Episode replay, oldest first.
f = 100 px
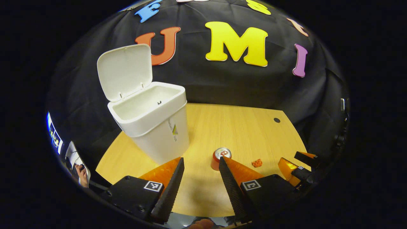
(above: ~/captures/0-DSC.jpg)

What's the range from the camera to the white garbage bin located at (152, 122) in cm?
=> 19.8 centimetres
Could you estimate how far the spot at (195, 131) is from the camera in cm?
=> 50.2 centimetres
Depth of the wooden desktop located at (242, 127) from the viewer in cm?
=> 51.7 centimetres
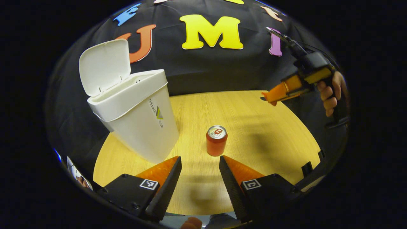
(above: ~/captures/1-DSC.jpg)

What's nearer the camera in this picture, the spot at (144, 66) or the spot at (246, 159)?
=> The spot at (246, 159)
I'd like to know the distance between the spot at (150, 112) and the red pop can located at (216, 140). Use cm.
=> 18.3 centimetres
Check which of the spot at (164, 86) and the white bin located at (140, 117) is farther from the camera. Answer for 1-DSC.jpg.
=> The spot at (164, 86)
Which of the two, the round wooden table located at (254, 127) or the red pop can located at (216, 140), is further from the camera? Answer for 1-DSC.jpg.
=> The round wooden table
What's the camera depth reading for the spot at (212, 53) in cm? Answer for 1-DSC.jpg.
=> 43.6 centimetres
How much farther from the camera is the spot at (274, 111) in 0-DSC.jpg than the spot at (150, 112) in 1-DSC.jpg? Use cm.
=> 40.5 centimetres
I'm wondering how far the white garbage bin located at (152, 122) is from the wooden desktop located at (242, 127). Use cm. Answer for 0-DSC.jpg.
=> 45.2 centimetres
